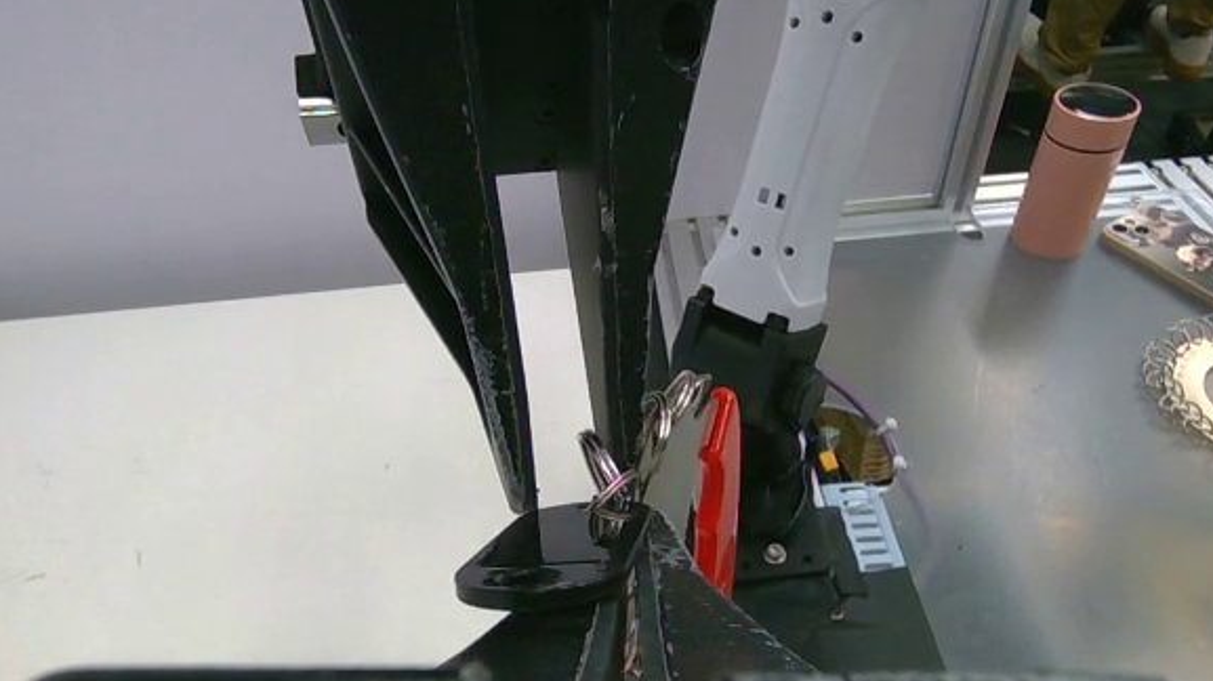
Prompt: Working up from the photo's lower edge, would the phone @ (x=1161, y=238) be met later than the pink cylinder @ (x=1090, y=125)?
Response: no

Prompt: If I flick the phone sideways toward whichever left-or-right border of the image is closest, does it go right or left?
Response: right

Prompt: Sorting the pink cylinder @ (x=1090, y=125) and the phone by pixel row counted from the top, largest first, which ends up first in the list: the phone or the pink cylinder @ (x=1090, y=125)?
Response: the phone

